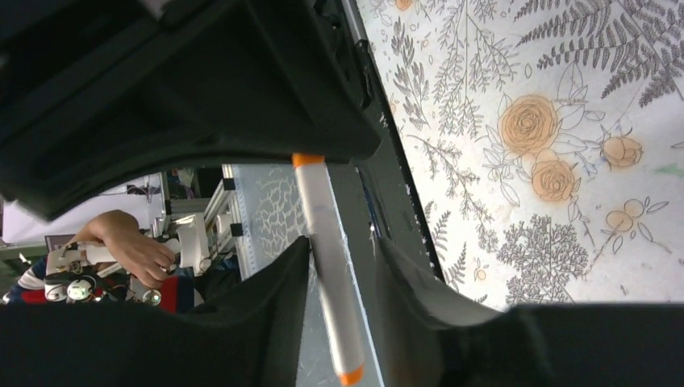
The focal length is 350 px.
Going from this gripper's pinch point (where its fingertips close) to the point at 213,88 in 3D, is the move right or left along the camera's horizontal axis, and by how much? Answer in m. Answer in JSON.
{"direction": "left", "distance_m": 0.039}

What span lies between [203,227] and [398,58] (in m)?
0.817

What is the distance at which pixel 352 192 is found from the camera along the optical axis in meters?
0.400

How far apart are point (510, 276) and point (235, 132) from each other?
22.5 centimetres

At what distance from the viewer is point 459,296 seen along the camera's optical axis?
0.272 feet

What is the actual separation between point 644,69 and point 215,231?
900 millimetres

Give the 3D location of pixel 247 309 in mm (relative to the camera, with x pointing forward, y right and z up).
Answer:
(71, -20, -23)

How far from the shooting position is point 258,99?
0.379 ft

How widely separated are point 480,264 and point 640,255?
103 mm

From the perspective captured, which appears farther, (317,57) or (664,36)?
(664,36)

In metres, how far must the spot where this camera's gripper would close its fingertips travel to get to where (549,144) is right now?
0.160

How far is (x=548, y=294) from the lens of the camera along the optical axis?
0.230 m

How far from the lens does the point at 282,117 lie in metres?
0.121

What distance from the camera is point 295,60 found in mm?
124

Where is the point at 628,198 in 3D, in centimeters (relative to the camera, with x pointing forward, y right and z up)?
(19.0, 15.6, -0.1)

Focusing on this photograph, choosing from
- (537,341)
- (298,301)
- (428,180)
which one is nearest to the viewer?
(537,341)

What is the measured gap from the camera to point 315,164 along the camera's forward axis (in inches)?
5.45

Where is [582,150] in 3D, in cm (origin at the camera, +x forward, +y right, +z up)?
(20.7, 14.3, 2.8)

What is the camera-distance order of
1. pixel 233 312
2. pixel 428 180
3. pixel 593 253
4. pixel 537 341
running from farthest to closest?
1. pixel 428 180
2. pixel 593 253
3. pixel 233 312
4. pixel 537 341

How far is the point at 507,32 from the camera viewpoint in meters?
0.241

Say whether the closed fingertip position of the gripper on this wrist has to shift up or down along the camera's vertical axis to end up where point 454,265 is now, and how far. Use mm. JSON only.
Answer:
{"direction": "down", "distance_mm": 39}

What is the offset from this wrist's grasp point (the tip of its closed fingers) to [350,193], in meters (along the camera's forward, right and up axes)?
(0.255, 0.007, 0.023)

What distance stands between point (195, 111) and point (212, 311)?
2.25 inches

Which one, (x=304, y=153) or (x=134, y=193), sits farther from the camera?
(x=134, y=193)

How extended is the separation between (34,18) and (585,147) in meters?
0.247

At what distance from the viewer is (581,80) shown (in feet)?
0.674

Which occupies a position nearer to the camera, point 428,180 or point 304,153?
point 304,153
